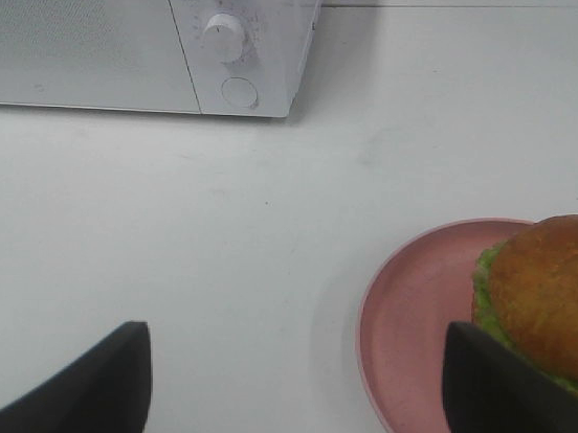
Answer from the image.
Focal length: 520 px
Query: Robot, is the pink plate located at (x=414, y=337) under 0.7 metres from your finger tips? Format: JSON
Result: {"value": true}
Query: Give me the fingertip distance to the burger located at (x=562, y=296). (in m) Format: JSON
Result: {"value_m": 0.217}
